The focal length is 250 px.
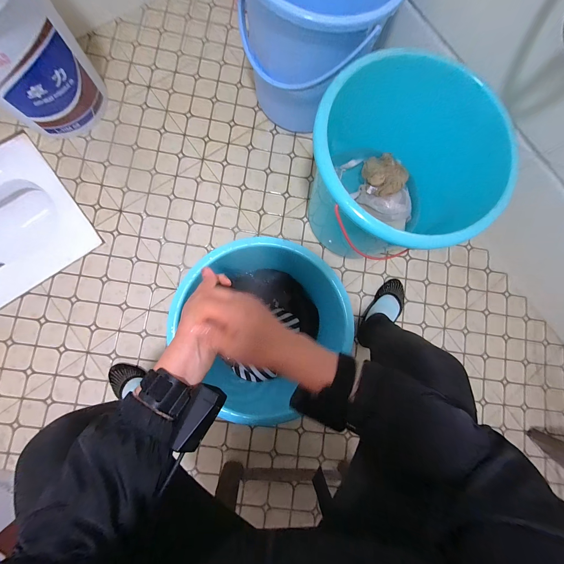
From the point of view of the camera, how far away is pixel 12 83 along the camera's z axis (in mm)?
584

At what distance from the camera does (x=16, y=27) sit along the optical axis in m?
0.511

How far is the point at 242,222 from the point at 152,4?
82.3 centimetres

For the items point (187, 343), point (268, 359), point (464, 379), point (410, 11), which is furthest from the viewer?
point (410, 11)

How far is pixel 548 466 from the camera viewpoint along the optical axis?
2.639ft

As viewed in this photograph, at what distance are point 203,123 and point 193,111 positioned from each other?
0.051 m

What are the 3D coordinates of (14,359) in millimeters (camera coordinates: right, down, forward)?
(-775, 224, 714)

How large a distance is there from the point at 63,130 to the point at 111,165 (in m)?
0.154

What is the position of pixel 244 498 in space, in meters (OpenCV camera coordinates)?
(-0.109, 0.620, 0.706)

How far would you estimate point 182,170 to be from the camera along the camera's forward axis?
2.562ft

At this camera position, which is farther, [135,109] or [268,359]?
[135,109]

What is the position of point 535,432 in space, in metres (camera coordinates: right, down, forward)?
(0.829, 0.492, 0.804)

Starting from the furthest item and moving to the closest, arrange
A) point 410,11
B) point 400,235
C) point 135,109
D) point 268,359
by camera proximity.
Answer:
point 135,109 > point 410,11 > point 400,235 > point 268,359

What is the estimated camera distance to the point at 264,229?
78.8 cm

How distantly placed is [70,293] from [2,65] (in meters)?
0.549

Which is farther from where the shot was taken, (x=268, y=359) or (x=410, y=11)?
(x=410, y=11)

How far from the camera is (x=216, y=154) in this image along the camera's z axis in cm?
81.3

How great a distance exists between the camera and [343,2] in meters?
0.497

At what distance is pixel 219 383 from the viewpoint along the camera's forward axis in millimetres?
557

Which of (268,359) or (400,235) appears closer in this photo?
(268,359)

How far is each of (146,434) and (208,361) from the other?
9.5cm

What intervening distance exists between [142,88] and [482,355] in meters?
1.422

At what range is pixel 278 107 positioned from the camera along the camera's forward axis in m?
0.810
